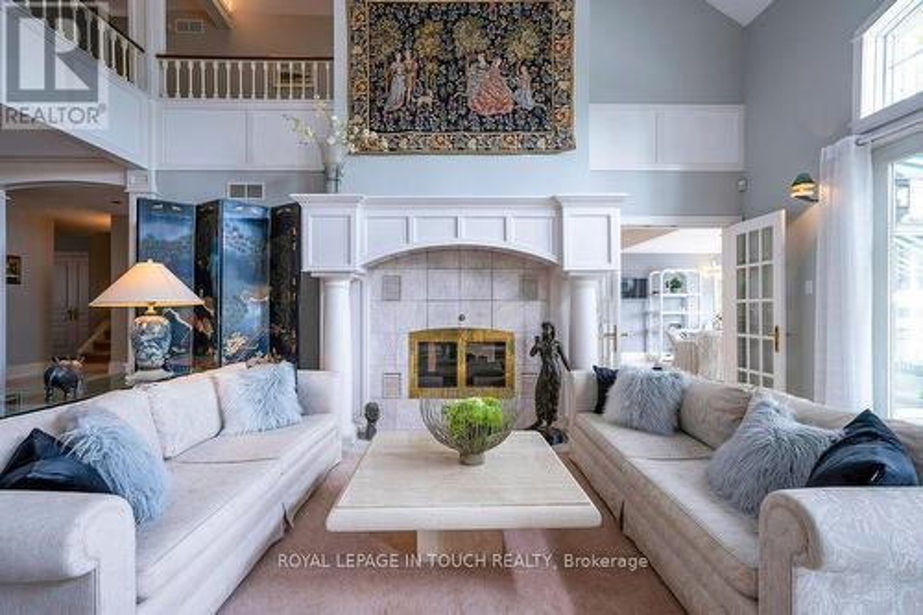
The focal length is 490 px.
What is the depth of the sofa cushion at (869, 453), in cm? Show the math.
Edge pixels: (806, 483), (919, 483)
Actual size ≈ 32.8 cm
Apparent size = 919 − 806 = 113 px
Depth = focal length × actual size / apparent size = 490 × 32.8 / 113 = 142.2 cm
